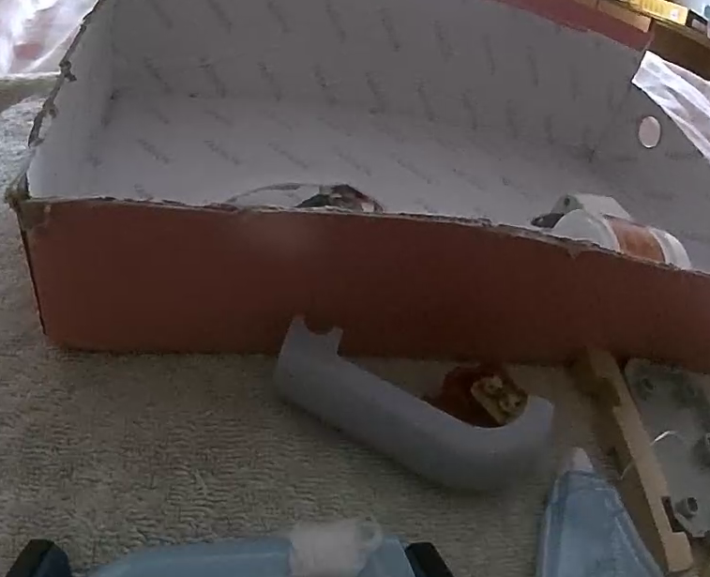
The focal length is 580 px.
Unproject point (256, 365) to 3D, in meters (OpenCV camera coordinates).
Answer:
(-0.026, 0.020, 0.148)

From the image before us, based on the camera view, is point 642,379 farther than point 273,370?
Yes

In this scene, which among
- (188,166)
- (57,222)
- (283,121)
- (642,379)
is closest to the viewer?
(57,222)

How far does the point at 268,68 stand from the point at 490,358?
0.568 ft

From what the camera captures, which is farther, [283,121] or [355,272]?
[283,121]

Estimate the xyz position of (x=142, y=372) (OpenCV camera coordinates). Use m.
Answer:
(-0.054, 0.020, 0.138)

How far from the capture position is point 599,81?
11.32 inches

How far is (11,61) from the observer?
0.966 feet

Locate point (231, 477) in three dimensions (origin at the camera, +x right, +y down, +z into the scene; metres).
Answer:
(-0.027, 0.042, 0.123)

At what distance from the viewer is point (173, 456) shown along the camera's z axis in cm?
12.3

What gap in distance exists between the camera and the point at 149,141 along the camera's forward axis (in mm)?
220

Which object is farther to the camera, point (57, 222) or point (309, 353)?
point (309, 353)

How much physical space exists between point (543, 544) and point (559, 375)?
63 millimetres

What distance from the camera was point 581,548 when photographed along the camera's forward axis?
0.394 feet

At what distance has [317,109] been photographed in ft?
0.894

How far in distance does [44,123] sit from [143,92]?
0.132 metres

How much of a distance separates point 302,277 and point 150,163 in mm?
110

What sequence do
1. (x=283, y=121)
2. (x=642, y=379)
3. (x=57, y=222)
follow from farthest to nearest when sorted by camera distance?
(x=283, y=121) > (x=642, y=379) > (x=57, y=222)

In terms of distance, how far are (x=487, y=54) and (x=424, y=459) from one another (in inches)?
8.66

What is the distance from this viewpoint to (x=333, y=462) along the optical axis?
0.437ft

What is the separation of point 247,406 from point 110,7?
0.599ft

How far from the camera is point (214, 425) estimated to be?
5.19 inches

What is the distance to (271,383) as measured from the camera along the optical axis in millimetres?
145
